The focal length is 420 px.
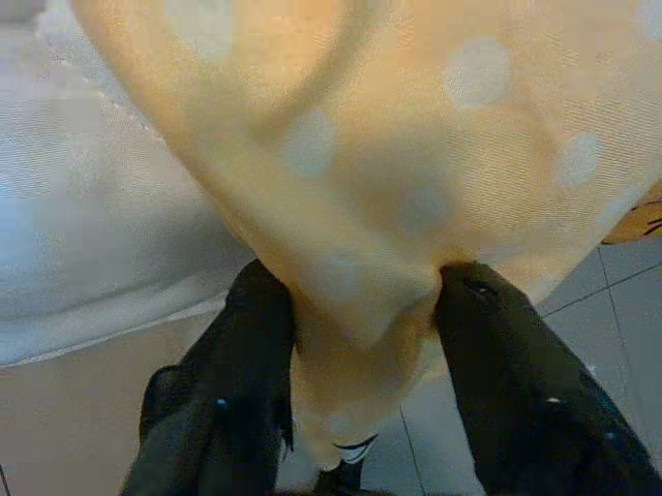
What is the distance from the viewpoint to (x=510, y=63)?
0.242ft

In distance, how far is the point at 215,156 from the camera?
0.065m

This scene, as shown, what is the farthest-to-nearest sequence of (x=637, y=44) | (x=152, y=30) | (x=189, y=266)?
1. (x=189, y=266)
2. (x=637, y=44)
3. (x=152, y=30)

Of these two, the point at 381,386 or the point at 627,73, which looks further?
the point at 381,386

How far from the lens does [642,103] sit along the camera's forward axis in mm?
82

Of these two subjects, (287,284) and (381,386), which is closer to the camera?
(287,284)

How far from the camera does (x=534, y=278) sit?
106 mm

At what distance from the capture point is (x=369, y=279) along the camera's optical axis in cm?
7.7

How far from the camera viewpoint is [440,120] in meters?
0.071

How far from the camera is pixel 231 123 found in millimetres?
63

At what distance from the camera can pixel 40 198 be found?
0.245ft

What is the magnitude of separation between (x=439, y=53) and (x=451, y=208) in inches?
1.06

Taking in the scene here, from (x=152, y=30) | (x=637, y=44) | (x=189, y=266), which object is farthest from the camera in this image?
(x=189, y=266)

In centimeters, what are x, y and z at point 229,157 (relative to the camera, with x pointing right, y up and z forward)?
(-1.6, 1.4, 6.6)

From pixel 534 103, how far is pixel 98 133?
8.0cm

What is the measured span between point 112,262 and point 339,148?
0.173 ft

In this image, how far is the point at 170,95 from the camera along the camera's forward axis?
0.062 m

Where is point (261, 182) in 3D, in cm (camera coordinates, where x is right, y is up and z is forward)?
(-1.2, 1.0, 6.8)

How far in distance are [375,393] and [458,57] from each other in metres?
0.081

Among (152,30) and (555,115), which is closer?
(152,30)

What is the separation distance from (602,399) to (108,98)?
0.093 meters

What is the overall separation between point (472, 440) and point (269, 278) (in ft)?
0.158

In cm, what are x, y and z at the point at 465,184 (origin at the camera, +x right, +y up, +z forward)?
(2.4, 1.1, 7.7)
